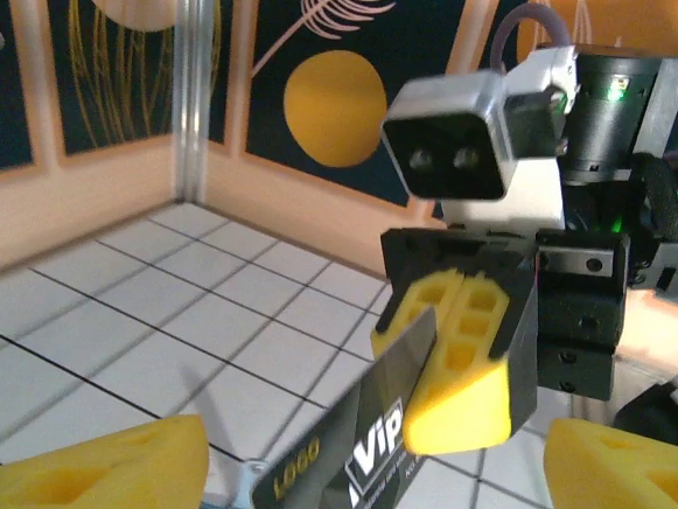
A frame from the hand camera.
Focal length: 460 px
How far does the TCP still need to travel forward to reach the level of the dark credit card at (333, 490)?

Roughly 9 millimeters ahead of the tips.

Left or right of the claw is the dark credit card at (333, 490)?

For the dark credit card at (333, 490), it's left.

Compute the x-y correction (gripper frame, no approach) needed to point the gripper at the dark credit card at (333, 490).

Move the gripper 10 millimeters to the left and 27 millimeters down.

